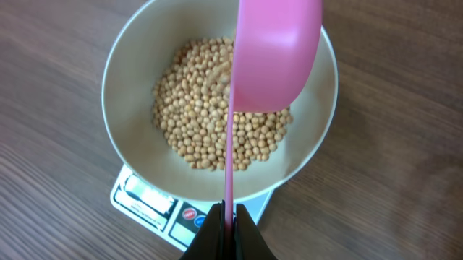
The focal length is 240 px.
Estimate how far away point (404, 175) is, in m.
0.23
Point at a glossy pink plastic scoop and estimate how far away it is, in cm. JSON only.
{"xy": [278, 28], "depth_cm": 9.3}
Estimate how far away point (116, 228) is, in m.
0.26
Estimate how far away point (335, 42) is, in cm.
26.0
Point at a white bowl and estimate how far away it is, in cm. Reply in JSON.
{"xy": [169, 22], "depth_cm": 19.9}
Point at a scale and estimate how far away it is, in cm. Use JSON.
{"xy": [171, 216], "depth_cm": 23.9}
